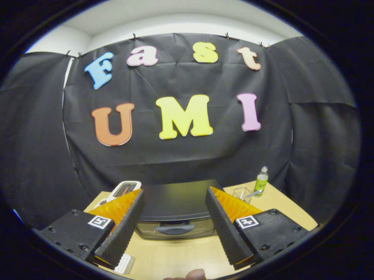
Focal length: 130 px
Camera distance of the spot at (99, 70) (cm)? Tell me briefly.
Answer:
About 65.0cm from the camera.
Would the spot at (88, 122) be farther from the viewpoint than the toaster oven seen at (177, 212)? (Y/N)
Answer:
Y
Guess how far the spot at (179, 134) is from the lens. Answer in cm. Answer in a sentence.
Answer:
It's 79.6cm away.
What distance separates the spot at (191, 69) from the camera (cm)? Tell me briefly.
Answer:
75.9cm from the camera.
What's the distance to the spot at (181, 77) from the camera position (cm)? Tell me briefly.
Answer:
About 76.3cm.
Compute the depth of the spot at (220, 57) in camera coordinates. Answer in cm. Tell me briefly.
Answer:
About 76.2cm from the camera.
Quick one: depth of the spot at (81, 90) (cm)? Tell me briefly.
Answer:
63.6cm or so.
